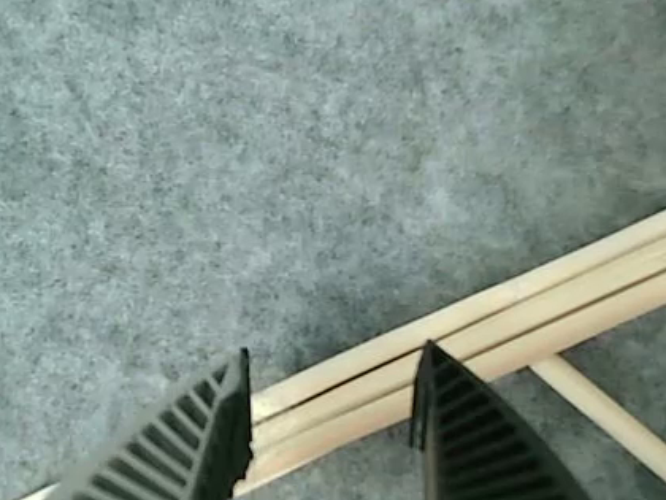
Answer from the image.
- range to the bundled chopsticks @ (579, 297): 14.4 cm
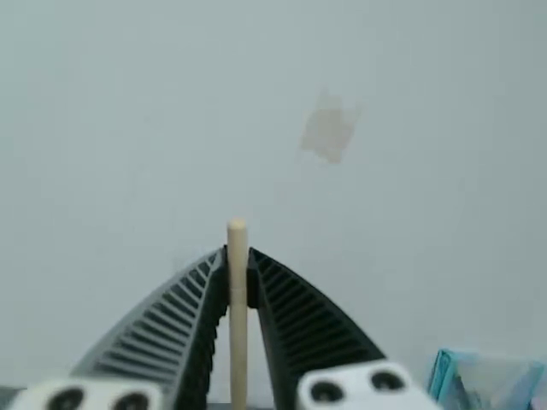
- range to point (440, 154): 45.6 cm
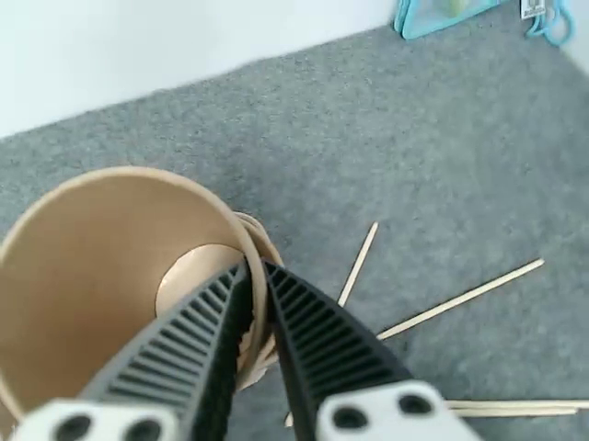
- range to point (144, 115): 41.5 cm
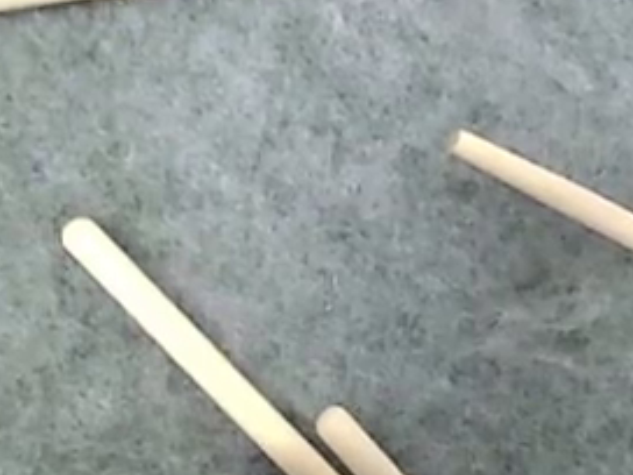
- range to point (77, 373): 15.2 cm
